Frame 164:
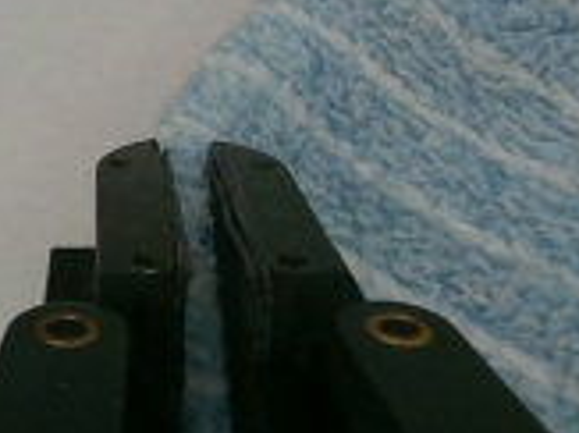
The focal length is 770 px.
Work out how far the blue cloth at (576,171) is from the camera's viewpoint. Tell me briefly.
11.7 cm.
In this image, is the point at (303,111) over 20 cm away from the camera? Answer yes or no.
No.
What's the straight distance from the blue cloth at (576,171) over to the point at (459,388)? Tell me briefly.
Estimated: 6.1 cm.
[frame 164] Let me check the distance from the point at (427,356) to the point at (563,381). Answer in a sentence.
I get 3.9 cm.
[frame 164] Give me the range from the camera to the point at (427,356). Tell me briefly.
7.0 cm.
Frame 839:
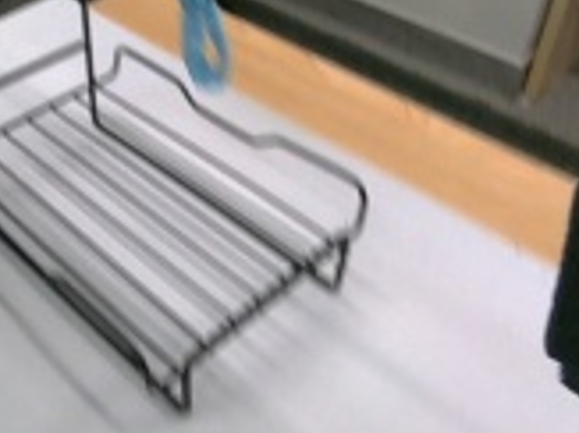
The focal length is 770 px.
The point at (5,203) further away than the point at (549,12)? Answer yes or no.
No.
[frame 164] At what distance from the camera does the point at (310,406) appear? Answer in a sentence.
The point at (310,406) sits about 8.0 cm away.
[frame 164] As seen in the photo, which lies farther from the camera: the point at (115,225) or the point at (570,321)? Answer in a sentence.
It would be the point at (570,321).
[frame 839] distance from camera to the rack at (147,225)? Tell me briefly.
Maybe 43.4 cm.
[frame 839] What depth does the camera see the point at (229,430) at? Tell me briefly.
Roughly 34.9 cm from the viewpoint.
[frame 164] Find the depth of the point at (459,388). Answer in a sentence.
That's 6.6 cm.
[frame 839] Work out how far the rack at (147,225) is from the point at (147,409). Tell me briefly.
About 11.8 cm apart.
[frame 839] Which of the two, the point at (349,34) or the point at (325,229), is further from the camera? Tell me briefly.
The point at (349,34), I'd say.
